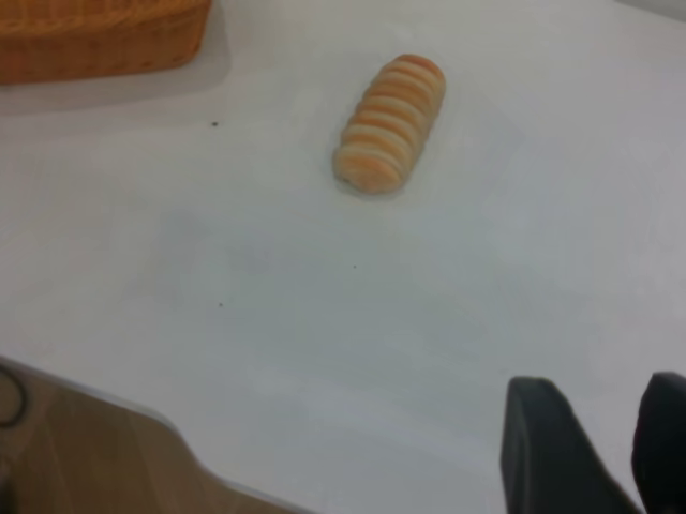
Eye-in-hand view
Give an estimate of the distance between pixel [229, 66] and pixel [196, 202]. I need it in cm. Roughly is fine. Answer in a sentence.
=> It's about 15 cm.
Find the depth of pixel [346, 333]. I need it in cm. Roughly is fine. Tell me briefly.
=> 46 cm.
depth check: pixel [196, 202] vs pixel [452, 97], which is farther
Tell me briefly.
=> Pixel [452, 97], I'd say.
